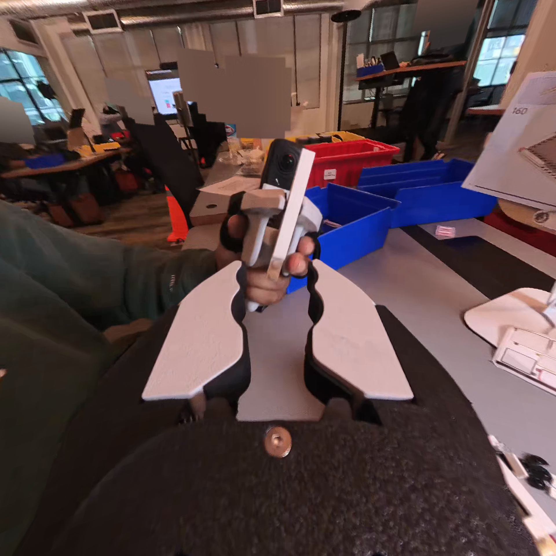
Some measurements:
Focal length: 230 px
camera to the long pale flat plate at (293, 210) distance pls 14.2 centimetres
depth of the red bin at (346, 162) 75.2 centimetres
How far away does the grey table at (421, 285) sit from the point where this was shot? 41.4 centimetres
Is it the point at (354, 295) or the point at (60, 112) that's closer to the camera? the point at (354, 295)
what depth is the point at (195, 407) at 6.3 centimetres
Please determine whether the point at (223, 226) is closer to the camera than the point at (4, 36). yes
